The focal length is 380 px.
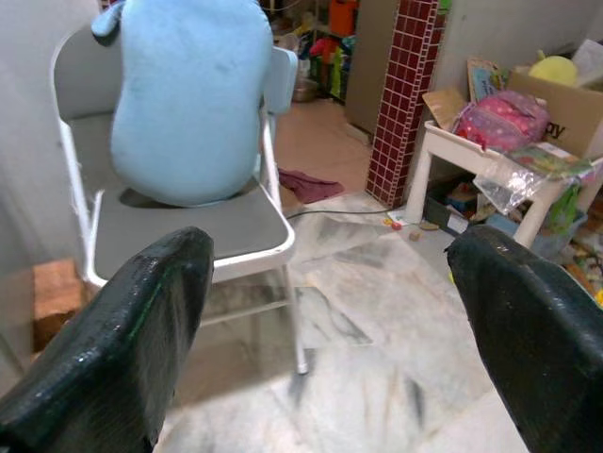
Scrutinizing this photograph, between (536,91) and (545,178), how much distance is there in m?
0.308

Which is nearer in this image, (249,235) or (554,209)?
(249,235)

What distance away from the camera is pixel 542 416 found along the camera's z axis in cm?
6.9

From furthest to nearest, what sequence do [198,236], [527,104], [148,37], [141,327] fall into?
1. [527,104]
2. [148,37]
3. [198,236]
4. [141,327]

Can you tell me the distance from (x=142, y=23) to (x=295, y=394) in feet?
2.847

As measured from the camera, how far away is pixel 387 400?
0.900 metres

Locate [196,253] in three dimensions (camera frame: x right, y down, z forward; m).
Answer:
(-0.024, 0.007, 0.087)

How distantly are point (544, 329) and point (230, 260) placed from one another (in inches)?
26.66

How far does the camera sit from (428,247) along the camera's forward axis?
135.4 cm

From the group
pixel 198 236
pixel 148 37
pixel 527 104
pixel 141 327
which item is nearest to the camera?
pixel 141 327

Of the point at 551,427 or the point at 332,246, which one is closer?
the point at 551,427

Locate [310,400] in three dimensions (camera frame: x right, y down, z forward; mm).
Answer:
(21, 420, 894)

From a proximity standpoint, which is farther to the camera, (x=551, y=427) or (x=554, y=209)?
(x=554, y=209)

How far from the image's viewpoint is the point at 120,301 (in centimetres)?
6.4

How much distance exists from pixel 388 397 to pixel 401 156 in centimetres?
84.8

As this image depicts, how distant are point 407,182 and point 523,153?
0.472 meters

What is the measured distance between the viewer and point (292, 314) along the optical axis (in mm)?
930

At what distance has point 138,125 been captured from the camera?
768 millimetres

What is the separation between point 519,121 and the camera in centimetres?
108.6

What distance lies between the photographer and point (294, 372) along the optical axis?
3.120 feet

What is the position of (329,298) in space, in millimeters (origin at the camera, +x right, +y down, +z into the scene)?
(84, 232, 1156)

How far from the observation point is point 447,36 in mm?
1246

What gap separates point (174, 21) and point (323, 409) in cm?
89.2
